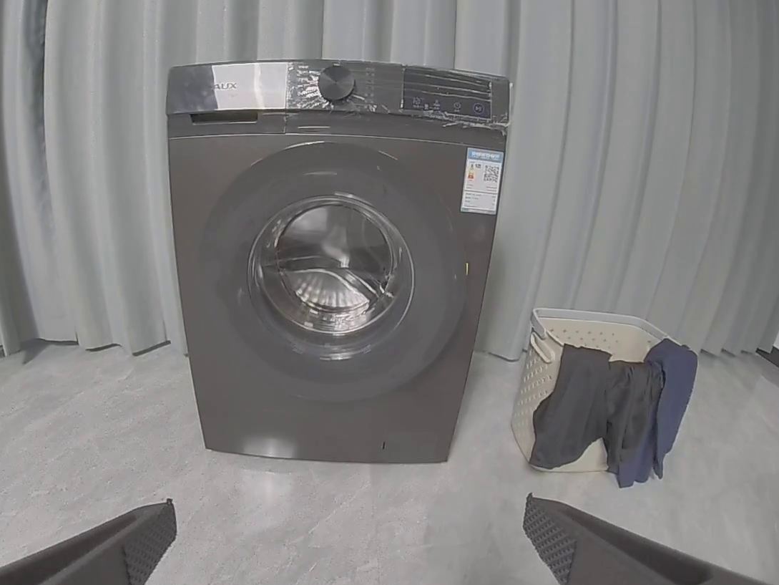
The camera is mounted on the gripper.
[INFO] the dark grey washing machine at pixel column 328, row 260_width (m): 0.575
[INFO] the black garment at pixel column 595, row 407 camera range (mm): 675
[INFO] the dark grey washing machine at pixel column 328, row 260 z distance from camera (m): 0.658
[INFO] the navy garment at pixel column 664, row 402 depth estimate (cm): 66.1
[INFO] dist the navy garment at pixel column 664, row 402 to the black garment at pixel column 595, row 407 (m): 0.192
